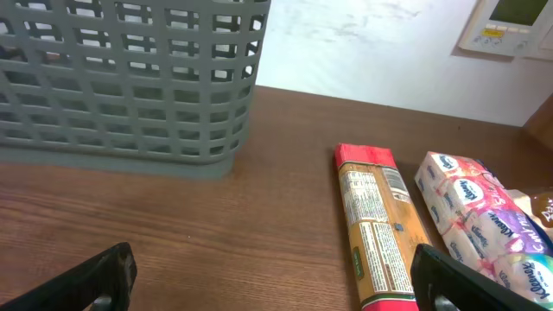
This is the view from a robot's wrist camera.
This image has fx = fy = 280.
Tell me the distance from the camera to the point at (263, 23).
Maybe 24.6 centimetres.
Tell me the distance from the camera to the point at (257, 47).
Maybe 26.2 centimetres.
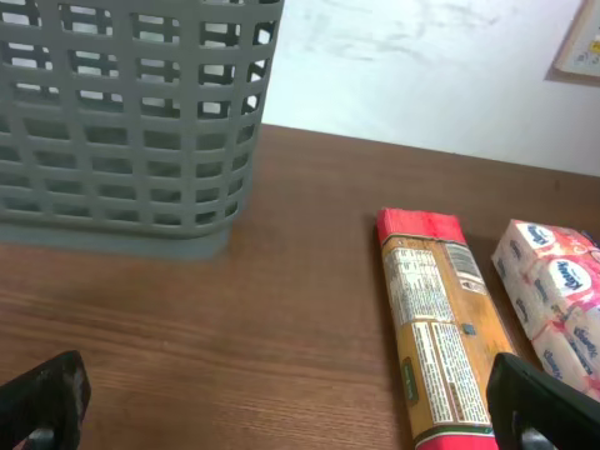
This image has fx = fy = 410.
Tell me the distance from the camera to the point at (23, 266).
Maybe 31.4 centimetres.
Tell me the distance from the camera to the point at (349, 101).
Maybe 58.5 centimetres.
